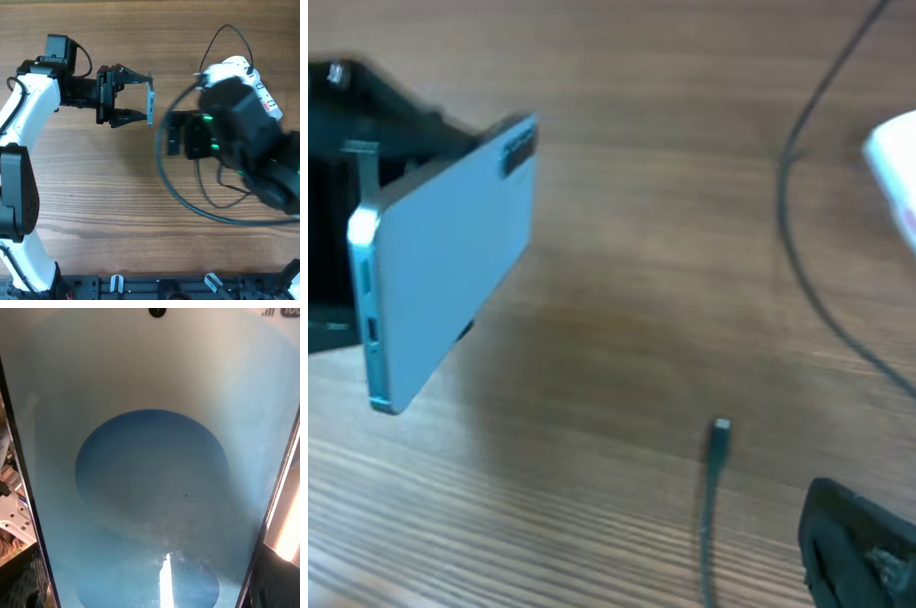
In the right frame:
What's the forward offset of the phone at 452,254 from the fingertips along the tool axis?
Depth-wise, along the approach, the phone at 452,254 lies in front of the fingers by 103 mm.
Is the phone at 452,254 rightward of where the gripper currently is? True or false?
False
